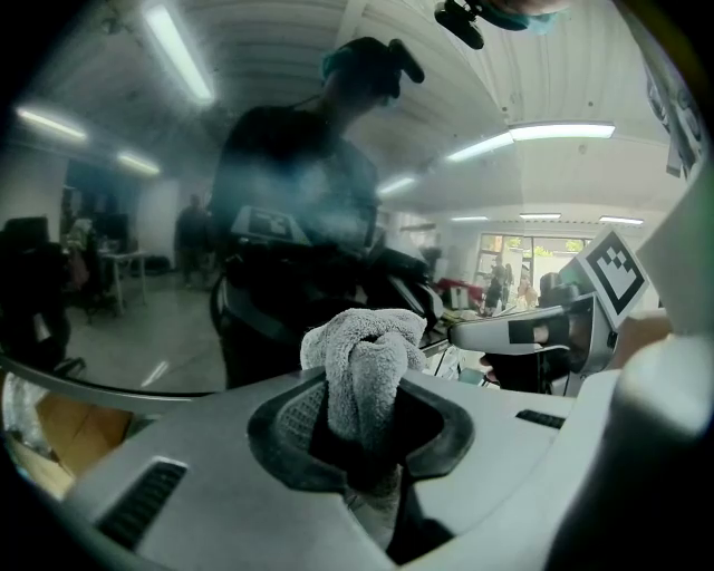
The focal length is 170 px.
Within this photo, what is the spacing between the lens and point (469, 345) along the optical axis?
0.470 feet
